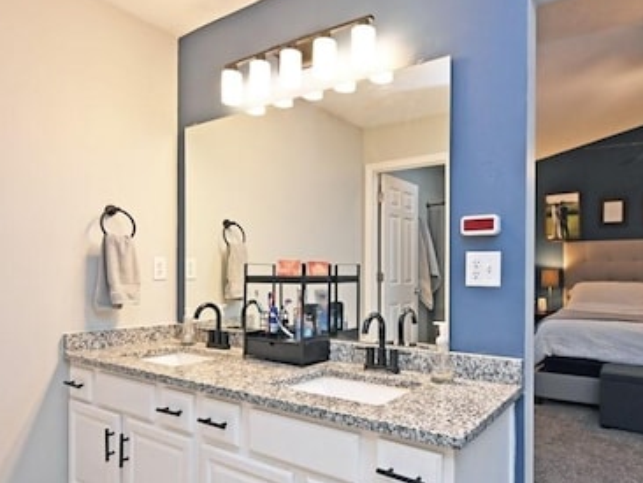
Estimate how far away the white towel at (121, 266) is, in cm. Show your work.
Edge pixels: (113, 233), (121, 307)
True span ≈ 35.8 cm
Span in the image = √((121 − 113)² + (307 − 233)²) = 74 px
Focal length ≈ 460 px
Distance from the camera = focal length × true span ÷ span in the image = 460 × 35.8 ÷ 74 = 222.5 cm
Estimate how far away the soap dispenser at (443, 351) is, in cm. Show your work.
Edge pixels: (442, 321), (442, 382)
True span ≈ 22.2 cm
Span in the image = 382 − 321 = 61 px
Distance from the camera = focal length × true span ÷ span in the image = 460 × 22.2 ÷ 61 = 167.4 cm
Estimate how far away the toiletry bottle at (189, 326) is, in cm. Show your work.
Edge pixels: (190, 312), (187, 344)
True span ≈ 17.5 cm
Span in the image = √((190 − 187)² + (344 − 312)²) = 32 px
Distance from the camera = focal length × true span ÷ span in the image = 460 × 17.5 ÷ 32 = 251.6 cm
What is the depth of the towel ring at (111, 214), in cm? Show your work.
Edge pixels: (98, 225), (137, 225)
True span ≈ 18.8 cm
Span in the image = 137 − 98 = 39 px
Distance from the camera = focal length × true span ÷ span in the image = 460 × 18.8 ÷ 39 = 221.7 cm
